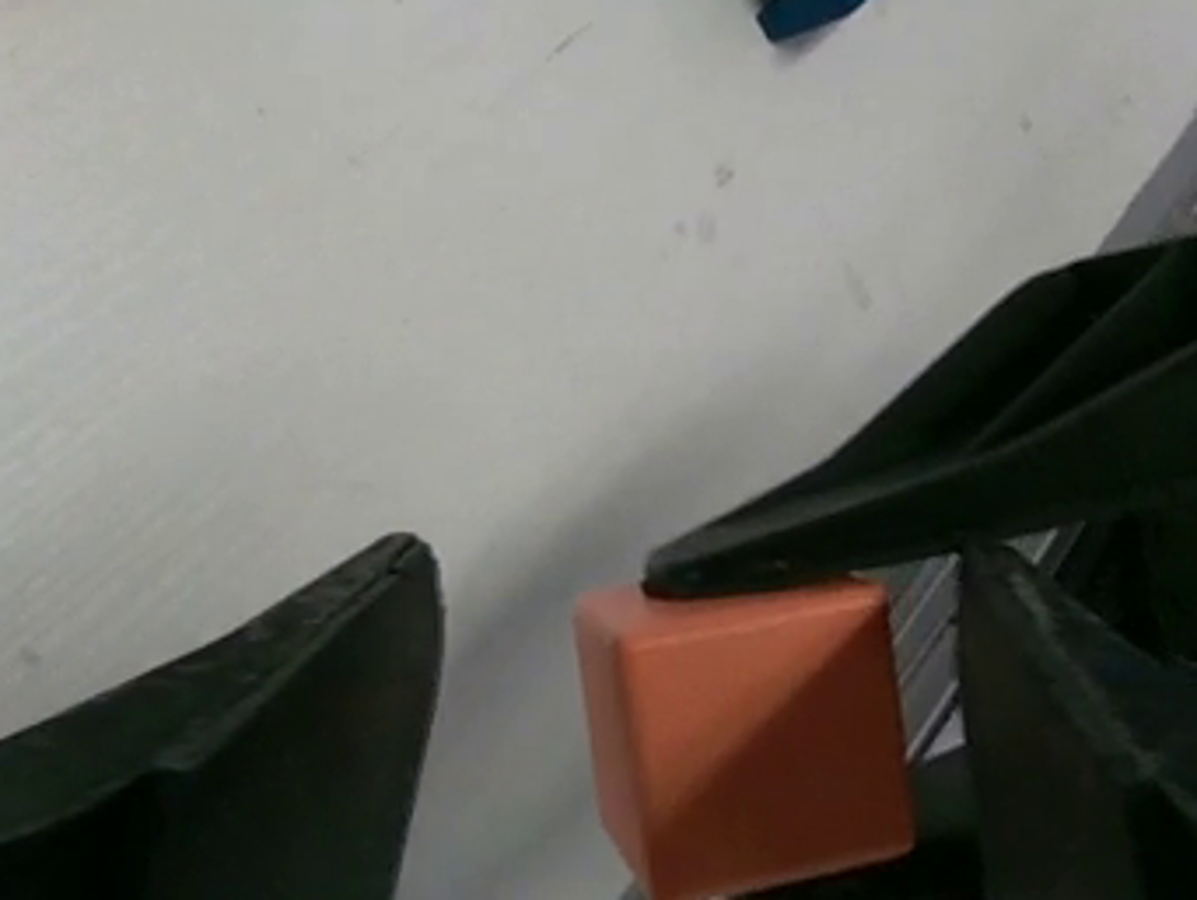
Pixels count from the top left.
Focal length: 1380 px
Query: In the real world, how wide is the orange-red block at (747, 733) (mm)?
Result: 33 millimeters
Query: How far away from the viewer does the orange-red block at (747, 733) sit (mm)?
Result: 141 millimeters
